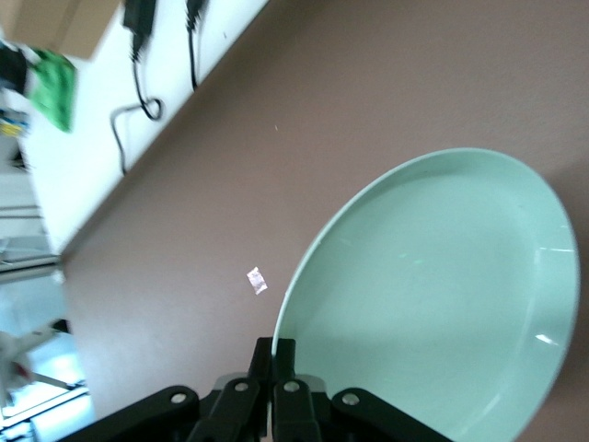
distance camera pixel 468,332
Tell me briefly.
=> Measured from the camera, pixel 468,332 is 194 mm away.
When you look at this photo, can you tell me which of the two, pixel 319,161 or pixel 203,232, is positioned farther away from the camera that took it? Tell me briefly.
=> Checking pixel 319,161 against pixel 203,232, the farther from the camera turns out to be pixel 203,232.
How far off is pixel 444,251 from whoever took this picture? Tell me briefly.
=> In camera coordinates, pixel 444,251 has a depth of 179 mm.
